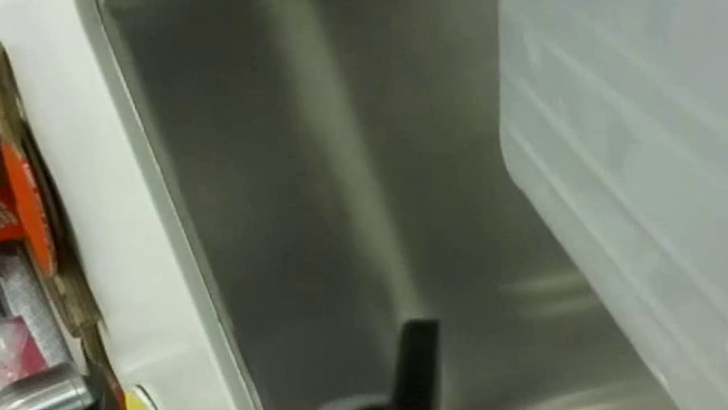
The estimated depth of the spot at pixel (136, 150) from the camera is 52 cm.
In camera coordinates, the spot at pixel (197, 372) has a depth of 58 cm.
The spot at pixel (163, 44) is at a depth of 52 cm.
Given the spot at pixel (572, 389) and the spot at pixel (19, 45), the farther one from the lens is the spot at pixel (19, 45).
